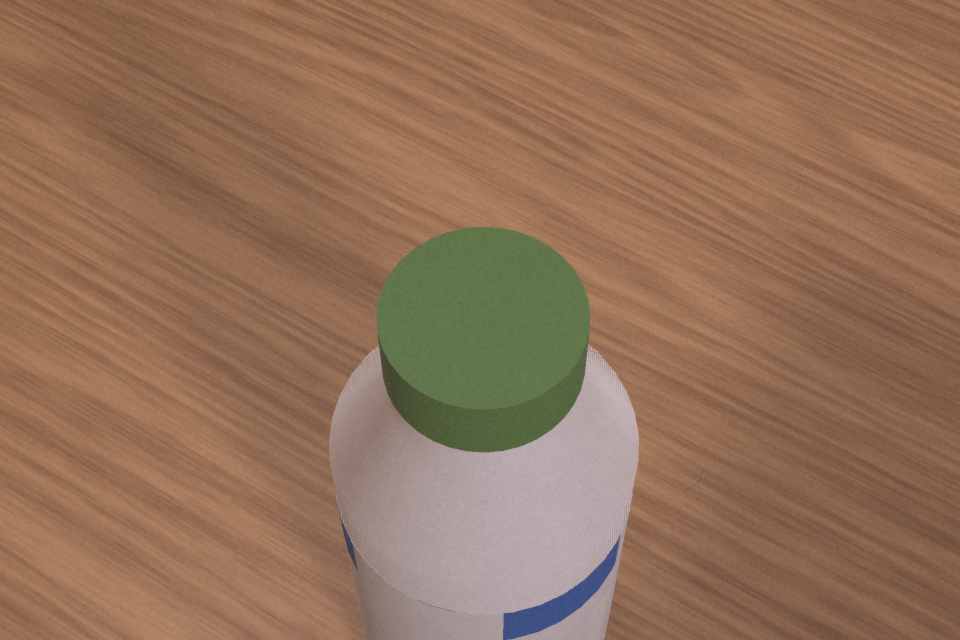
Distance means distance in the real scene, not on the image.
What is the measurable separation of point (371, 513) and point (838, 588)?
13.2cm

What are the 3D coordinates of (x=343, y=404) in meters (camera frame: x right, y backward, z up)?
(-0.022, -0.242, -0.014)

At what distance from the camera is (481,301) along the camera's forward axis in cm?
21.3

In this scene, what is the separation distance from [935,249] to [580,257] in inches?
3.40

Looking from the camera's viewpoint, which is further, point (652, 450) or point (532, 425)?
point (652, 450)

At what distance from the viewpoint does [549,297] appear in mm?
213

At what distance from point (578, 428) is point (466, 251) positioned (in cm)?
3.2

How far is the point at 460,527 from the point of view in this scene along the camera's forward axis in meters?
0.225

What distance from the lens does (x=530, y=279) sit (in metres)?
0.214

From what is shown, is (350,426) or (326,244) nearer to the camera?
(350,426)

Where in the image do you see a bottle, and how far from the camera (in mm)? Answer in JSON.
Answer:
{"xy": [484, 450], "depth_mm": 214}

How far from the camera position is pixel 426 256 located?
8.53 inches

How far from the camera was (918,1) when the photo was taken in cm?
41.0

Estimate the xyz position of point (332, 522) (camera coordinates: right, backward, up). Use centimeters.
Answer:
(-3.2, -33.1, -4.4)

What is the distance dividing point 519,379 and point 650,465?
13.8 centimetres

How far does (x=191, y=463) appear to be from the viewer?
0.338 metres

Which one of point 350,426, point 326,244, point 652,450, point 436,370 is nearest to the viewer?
point 436,370

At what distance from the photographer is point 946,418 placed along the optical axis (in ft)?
1.127
